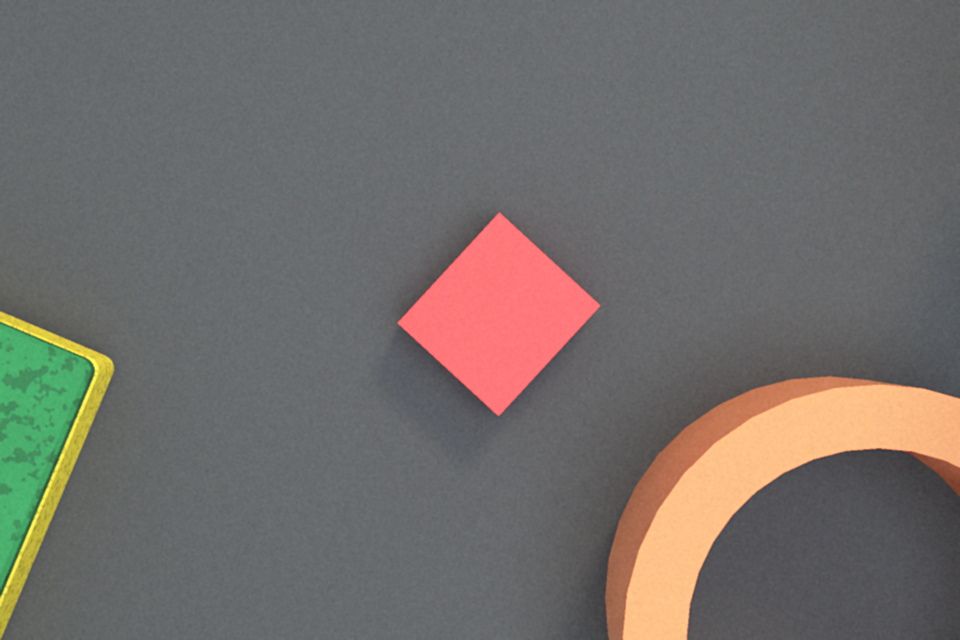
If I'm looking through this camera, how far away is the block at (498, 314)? 36.7 centimeters
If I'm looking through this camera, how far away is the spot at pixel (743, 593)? 38.3 centimeters
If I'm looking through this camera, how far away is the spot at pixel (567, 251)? 38.3 centimeters
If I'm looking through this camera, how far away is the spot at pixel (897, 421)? 33.5 centimeters
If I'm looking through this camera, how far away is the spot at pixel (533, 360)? 36.7 centimeters
